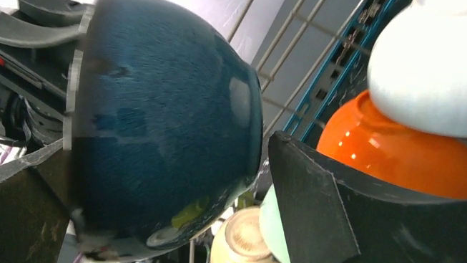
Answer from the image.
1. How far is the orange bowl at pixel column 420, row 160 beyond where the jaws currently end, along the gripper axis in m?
approximately 0.015 m
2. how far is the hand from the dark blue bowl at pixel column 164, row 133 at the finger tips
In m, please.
approximately 0.051 m
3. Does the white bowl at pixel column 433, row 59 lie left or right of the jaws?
right
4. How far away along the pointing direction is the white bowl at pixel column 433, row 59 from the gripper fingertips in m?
approximately 0.051 m
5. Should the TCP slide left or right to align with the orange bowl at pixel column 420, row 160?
right
